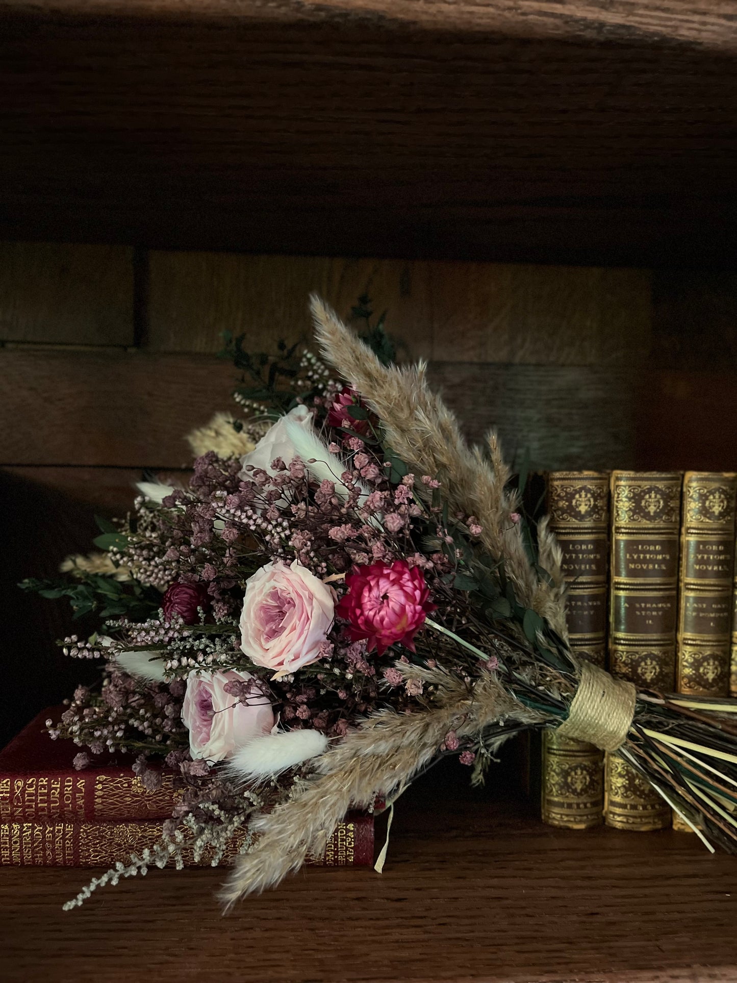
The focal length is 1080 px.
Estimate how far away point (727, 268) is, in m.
0.687
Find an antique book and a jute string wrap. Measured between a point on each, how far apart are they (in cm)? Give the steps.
Antique book: pixel (643, 621), depth ~ 54.6 cm
Jute string wrap: pixel (600, 710), depth ~ 50.7 cm
Difference in the image plane ~ 4.8 cm
Depth difference = 54.6 - 50.7 = 3.9 cm
Distance = sqrt(difference in the image plane**2 + depth difference**2) = sqrt(4.8**2 + 3.9**2) = 6.2 cm
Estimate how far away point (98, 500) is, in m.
0.670
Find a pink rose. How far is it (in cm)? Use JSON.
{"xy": [285, 616], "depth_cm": 47.3}
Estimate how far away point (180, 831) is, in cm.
49.0
